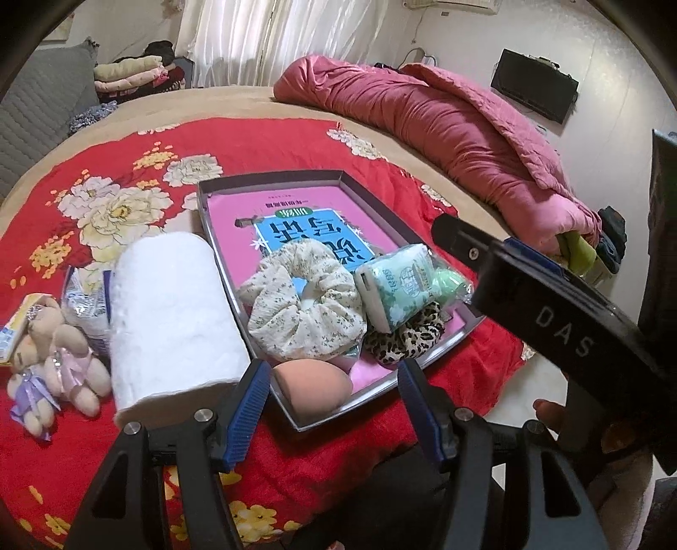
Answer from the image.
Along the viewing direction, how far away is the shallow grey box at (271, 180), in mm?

I'd say 331 mm.

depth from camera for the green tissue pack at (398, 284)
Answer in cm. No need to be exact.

19 cm.

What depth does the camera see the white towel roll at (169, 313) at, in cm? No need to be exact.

12 cm.

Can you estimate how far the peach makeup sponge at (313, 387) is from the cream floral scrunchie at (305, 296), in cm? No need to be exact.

Straight line: 7 cm.

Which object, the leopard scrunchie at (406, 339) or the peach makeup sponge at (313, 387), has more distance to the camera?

The leopard scrunchie sits farther back.

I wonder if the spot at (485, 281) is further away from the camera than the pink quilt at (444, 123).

No.

